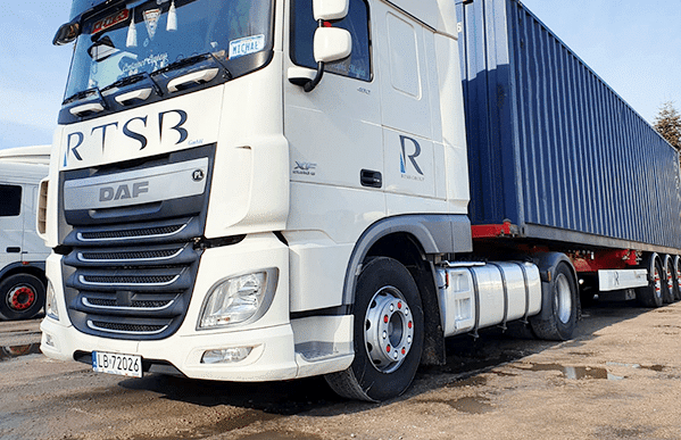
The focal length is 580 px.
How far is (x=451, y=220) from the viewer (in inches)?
186

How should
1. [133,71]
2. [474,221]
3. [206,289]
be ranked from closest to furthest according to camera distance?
1. [206,289]
2. [133,71]
3. [474,221]

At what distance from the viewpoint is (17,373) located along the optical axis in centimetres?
523

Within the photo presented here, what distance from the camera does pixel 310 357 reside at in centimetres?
332

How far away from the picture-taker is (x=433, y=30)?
4766 mm

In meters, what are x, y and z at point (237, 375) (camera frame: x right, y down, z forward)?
(-0.55, 0.83, 3.11)

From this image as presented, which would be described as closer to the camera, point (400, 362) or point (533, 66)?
point (400, 362)

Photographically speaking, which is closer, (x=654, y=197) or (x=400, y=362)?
(x=400, y=362)

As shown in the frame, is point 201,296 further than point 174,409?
No

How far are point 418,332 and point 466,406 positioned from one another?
2.12ft

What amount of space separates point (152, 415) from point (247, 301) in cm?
118

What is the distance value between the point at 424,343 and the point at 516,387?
2.46ft

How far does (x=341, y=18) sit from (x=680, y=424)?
304cm

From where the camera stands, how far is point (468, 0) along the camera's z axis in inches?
246

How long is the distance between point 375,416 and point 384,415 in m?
0.06

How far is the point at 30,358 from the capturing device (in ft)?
20.0

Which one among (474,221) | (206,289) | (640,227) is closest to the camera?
(206,289)

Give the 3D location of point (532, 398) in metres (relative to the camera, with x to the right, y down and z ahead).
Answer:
(1.32, 1.23, 4.01)

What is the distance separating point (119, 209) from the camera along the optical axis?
3.57 metres

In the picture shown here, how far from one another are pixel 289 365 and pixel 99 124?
203cm

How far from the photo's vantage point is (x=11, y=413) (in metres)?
3.83

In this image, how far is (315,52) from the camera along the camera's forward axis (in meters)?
3.39

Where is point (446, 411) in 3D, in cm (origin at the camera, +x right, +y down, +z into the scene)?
(67, 121, 369)
